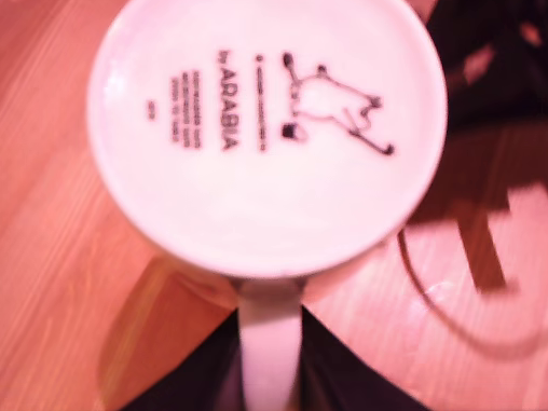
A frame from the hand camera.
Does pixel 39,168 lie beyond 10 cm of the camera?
Yes.
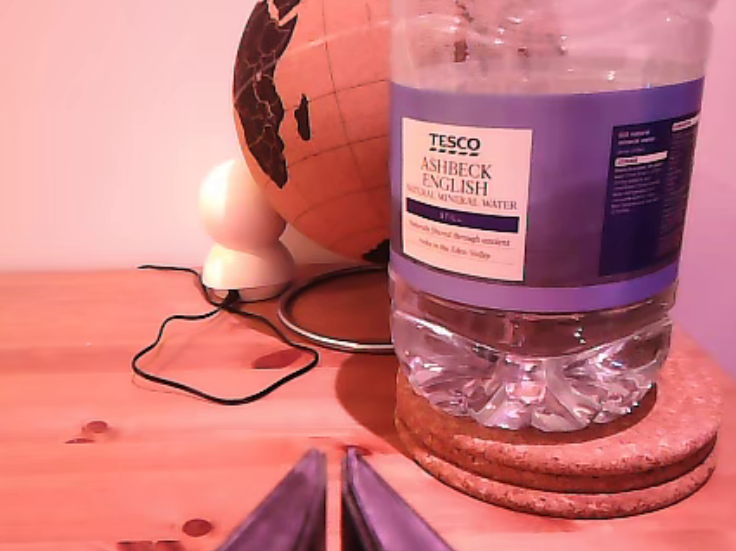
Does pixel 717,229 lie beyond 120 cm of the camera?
No.
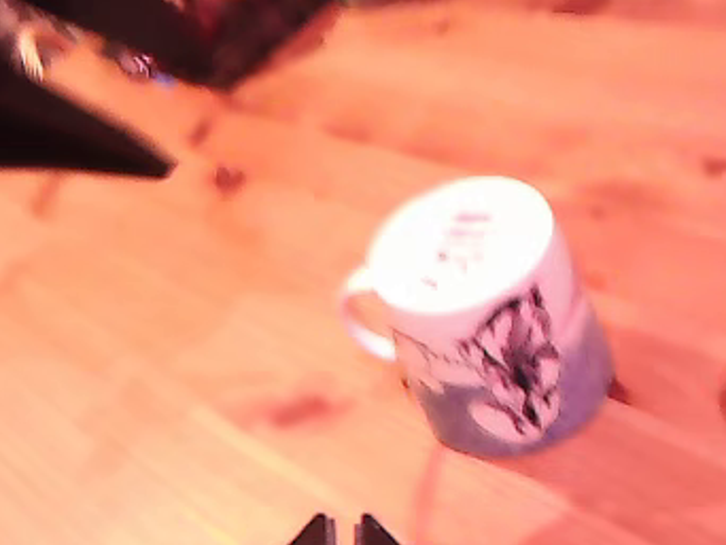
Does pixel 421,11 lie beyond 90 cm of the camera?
No.
